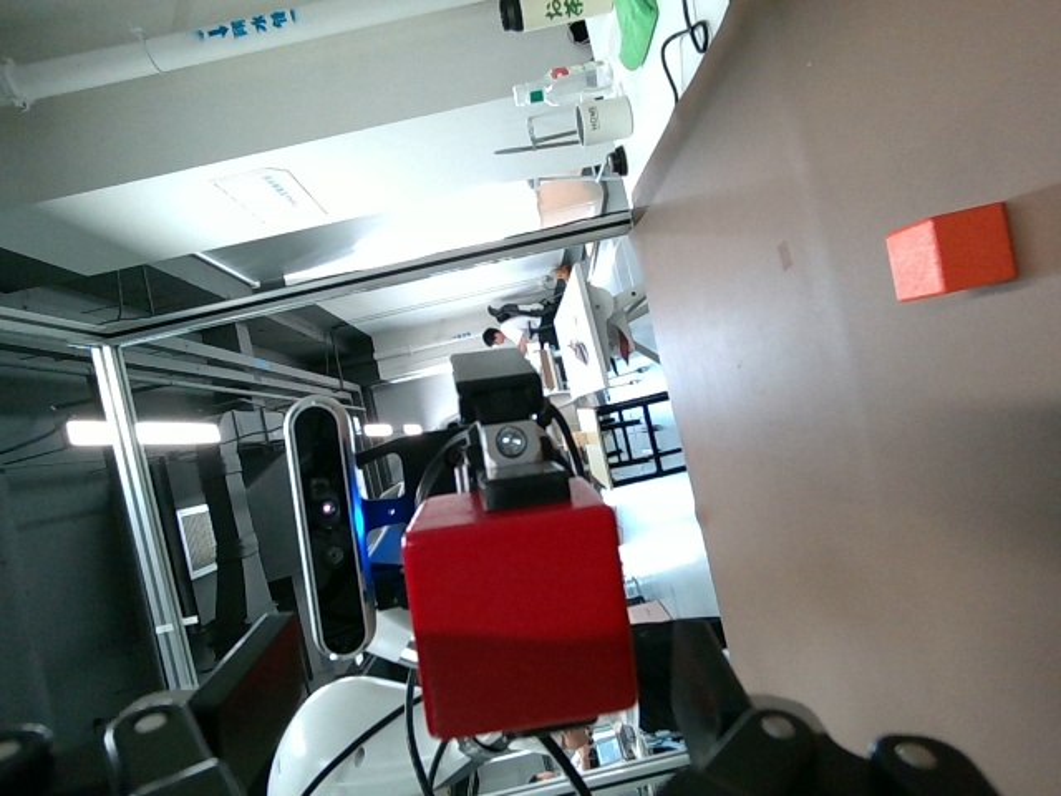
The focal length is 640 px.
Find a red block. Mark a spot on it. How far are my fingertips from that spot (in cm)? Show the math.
Where the fingertips would meet: at (492, 634), depth: about 16.4 cm
Red block: at (949, 252), depth: about 40.5 cm
Ahead = object depth - fingertip depth = 40.5 - 16.4 = 24.1 cm
Right of the fingertips: about 27.5 cm
Down from the fingertips: about -15.4 cm
Straight-line distance = sqrt(ahead^2 + right^2 + down^2) = sqrt(24.1^2 + 27.5^2 + (-15.4)^2) = 39.7 cm
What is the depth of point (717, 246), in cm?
93.5
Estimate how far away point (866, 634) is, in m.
0.73
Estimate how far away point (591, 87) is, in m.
1.33
